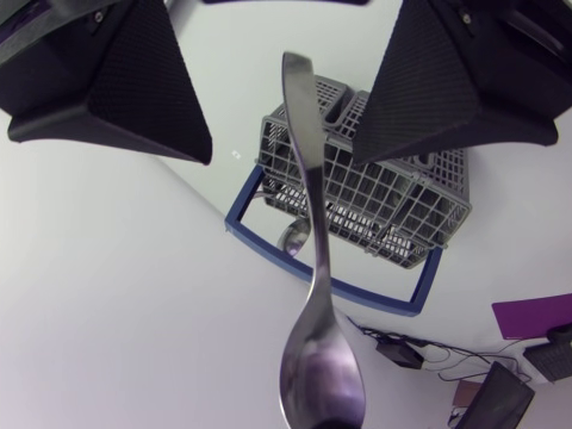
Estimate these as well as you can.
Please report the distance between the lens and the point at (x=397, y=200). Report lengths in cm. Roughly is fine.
25 cm or so.
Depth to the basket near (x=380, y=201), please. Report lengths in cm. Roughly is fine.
The depth is 26 cm.
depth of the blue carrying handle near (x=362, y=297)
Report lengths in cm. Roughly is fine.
Depth: 22 cm.
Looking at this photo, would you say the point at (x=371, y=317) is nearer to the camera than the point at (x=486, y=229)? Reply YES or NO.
NO
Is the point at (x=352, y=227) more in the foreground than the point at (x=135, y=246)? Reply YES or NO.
YES
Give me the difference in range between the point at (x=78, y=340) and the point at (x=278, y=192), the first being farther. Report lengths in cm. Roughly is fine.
Roughly 15 cm farther from the camera.
